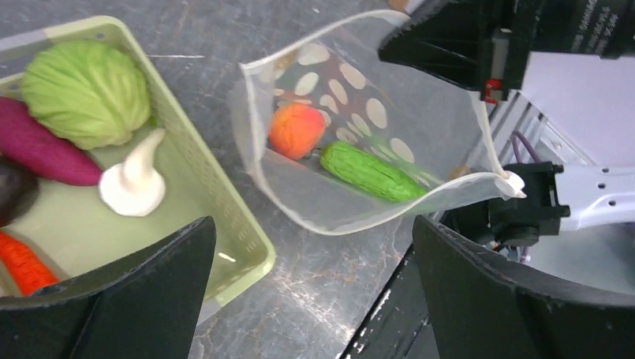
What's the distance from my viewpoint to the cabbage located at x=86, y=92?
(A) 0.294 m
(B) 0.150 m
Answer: A
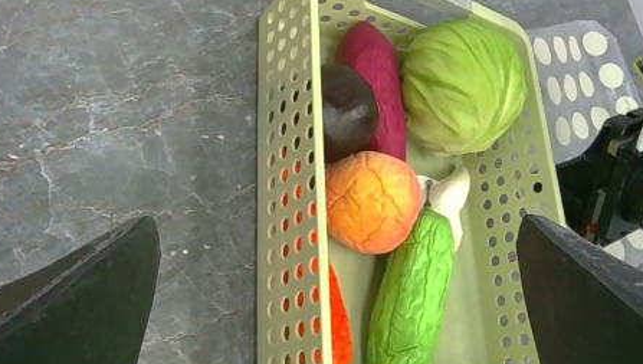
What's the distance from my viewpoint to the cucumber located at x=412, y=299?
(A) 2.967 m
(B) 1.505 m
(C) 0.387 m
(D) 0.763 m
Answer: C
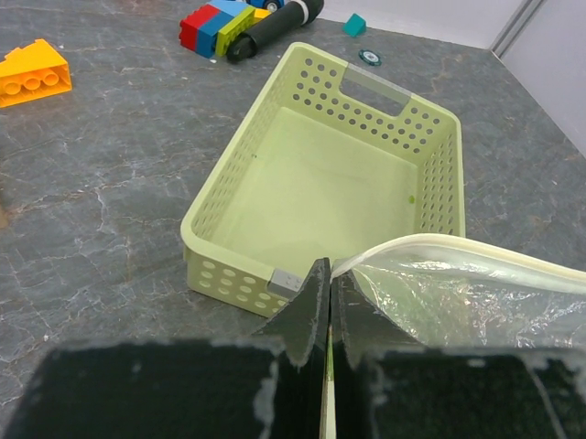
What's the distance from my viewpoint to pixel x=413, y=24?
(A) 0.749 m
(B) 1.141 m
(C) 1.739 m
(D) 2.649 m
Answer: A
